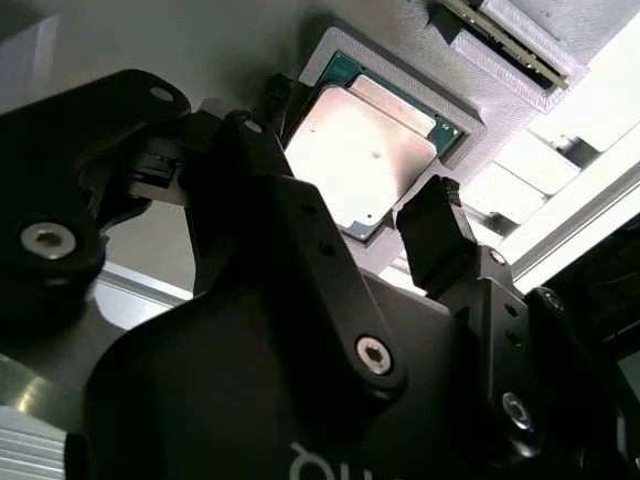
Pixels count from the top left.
- Would you say the spot at (518, 22) or the spot at (113, 34) is farther from the camera?
Options: the spot at (518, 22) | the spot at (113, 34)
- the spot at (113, 34)
- Measure how far the spot at (455, 72) and the spot at (113, 34) are from each other.
Options: 1.1 inches | 7.9 inches | 4.1 inches | 2.1 inches
- 4.1 inches
- How far is the spot at (547, 66) away from the spot at (329, 222)?
Options: 2.9 inches | 2.0 inches | 5.7 inches | 4.0 inches
- 2.9 inches
